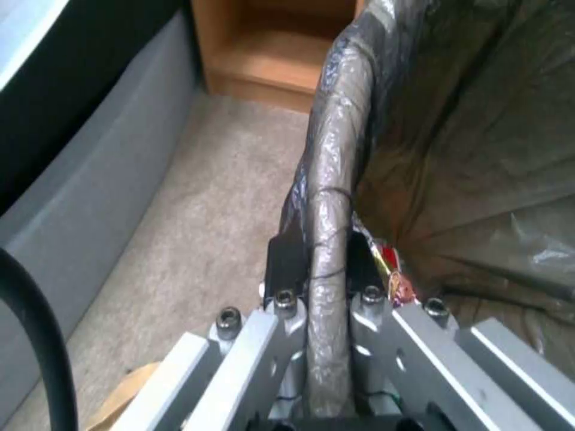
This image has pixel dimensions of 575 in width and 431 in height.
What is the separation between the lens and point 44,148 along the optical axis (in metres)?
0.380

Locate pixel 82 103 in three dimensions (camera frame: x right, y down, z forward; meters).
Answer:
(-0.297, -0.127, 0.422)

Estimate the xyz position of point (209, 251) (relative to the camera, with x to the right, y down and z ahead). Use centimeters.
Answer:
(-15.1, 4.7, 57.4)

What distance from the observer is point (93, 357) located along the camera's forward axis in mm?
471

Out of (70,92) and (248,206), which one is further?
(248,206)

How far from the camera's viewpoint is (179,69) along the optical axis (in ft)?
2.062

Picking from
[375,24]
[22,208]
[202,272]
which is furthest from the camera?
[202,272]

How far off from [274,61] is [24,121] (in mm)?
589

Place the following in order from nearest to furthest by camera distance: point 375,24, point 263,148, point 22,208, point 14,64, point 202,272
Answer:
point 375,24
point 14,64
point 22,208
point 202,272
point 263,148

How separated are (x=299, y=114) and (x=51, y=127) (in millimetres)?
550

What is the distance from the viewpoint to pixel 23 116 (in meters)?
0.340

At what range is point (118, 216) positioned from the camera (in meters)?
0.491

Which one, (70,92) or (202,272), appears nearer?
(70,92)

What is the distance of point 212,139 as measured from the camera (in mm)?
727

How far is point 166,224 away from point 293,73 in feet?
1.440

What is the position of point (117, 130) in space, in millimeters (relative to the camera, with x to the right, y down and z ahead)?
(-271, -108, 468)

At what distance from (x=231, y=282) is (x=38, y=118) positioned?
0.332 metres

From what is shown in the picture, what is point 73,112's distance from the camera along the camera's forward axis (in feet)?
1.351

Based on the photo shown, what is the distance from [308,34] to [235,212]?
50.6 centimetres

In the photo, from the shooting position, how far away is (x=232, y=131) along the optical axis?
2.437 ft

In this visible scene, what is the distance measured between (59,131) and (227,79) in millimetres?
481

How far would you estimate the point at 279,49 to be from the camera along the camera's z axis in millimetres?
832

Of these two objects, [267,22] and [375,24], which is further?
[267,22]
